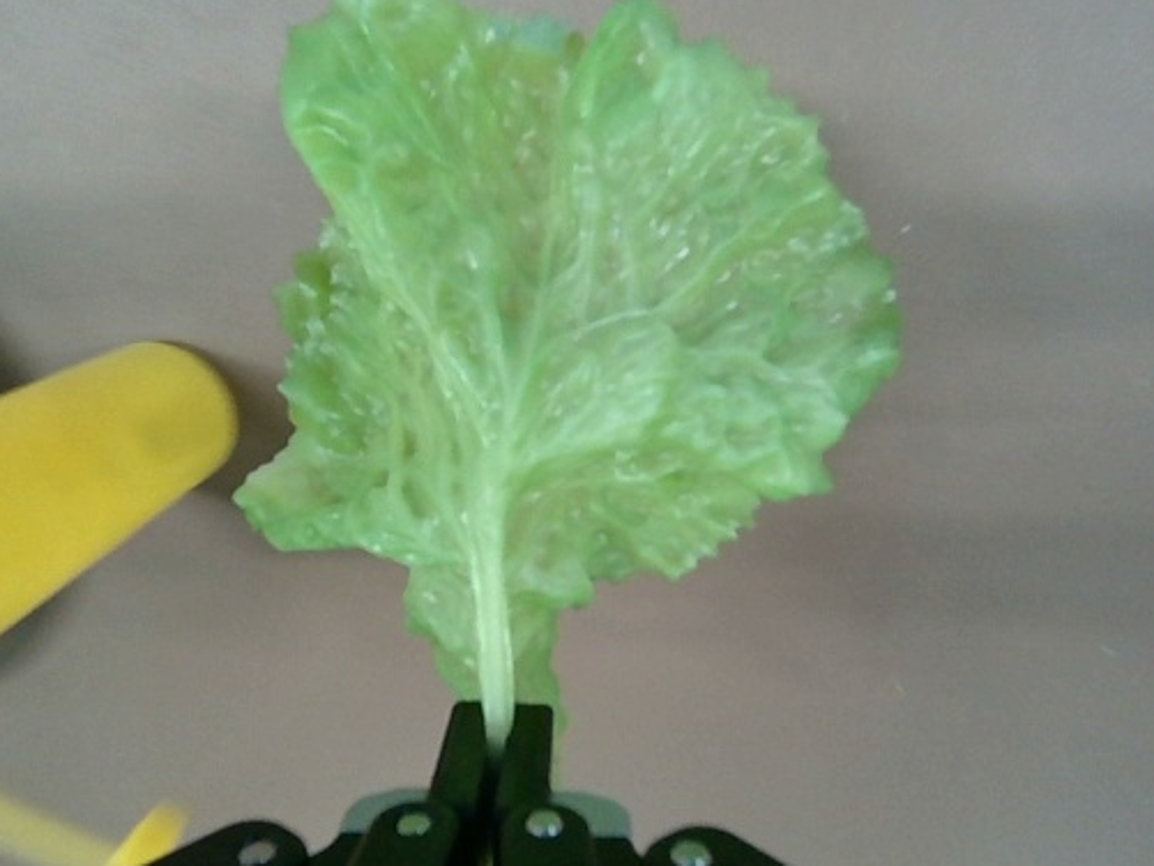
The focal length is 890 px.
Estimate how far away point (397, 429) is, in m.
0.17
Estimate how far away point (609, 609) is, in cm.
28.9
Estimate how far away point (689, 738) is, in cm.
30.3
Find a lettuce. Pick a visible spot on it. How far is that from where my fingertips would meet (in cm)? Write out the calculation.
Where the fingertips would meet: at (506, 759), depth ≈ 16.4 cm
Lettuce: at (593, 314), depth ≈ 15.7 cm
Ahead = object depth − fingertip depth = 15.7 − 16.4 = -0.7 cm
Right of the fingertips ≈ 1.6 cm
Down from the fingertips ≈ -8.1 cm
Total distance = √(ahead² + right² + down²) = √((-0.7)² + 1.6² + (-8.1)²) = 8.3 cm
